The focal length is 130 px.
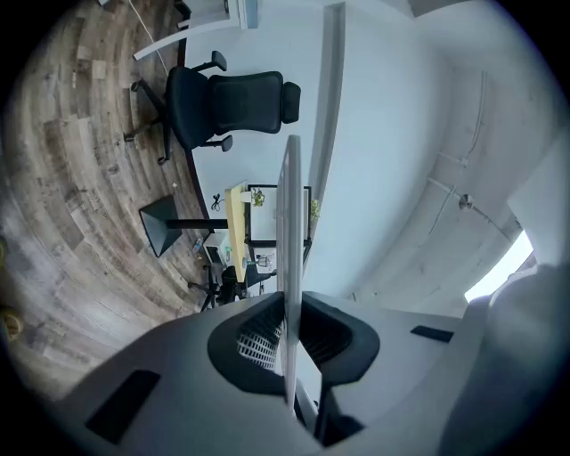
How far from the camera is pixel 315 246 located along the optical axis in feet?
6.17

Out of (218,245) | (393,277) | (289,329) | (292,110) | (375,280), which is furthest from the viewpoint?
(375,280)

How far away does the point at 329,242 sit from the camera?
1863 mm

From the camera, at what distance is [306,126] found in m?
1.06

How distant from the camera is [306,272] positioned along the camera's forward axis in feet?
7.51

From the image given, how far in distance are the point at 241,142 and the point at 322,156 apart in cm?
80.3

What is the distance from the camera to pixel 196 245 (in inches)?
51.36

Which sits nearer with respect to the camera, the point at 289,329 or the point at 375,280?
the point at 289,329

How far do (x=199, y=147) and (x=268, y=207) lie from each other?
0.97 m

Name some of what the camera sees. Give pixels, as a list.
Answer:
- shelf (290, 232)

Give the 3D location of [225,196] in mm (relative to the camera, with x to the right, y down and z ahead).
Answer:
(-271, -141, 568)

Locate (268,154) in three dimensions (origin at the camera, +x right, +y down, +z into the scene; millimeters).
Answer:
(-167, -702, 1192)

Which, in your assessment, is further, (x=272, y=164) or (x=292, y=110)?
(x=272, y=164)

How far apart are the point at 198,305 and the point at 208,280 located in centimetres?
31.8

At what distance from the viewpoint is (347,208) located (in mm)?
1530

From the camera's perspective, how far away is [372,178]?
1303 mm

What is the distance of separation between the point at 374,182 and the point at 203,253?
2.19 meters

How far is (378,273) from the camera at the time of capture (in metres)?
2.37
